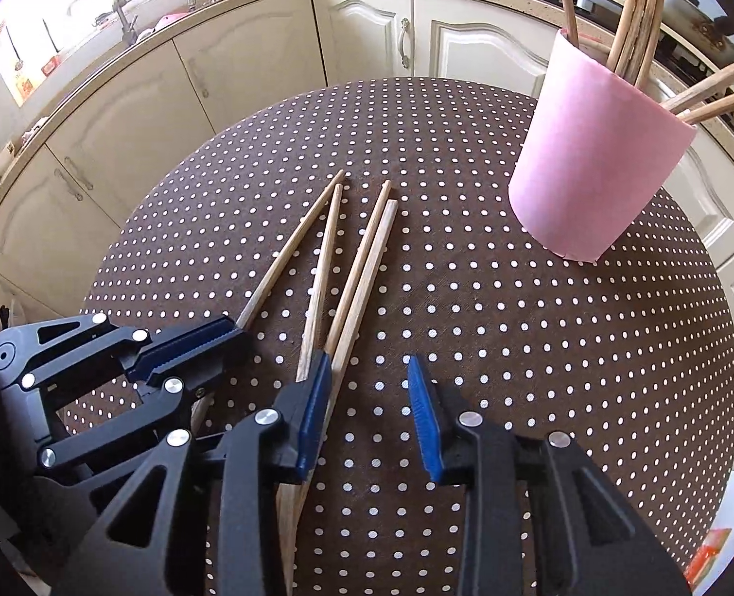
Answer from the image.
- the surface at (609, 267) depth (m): 0.131
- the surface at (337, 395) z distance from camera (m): 0.118
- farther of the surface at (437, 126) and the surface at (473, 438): surface at (437, 126)
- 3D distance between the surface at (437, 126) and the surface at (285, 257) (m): 0.140
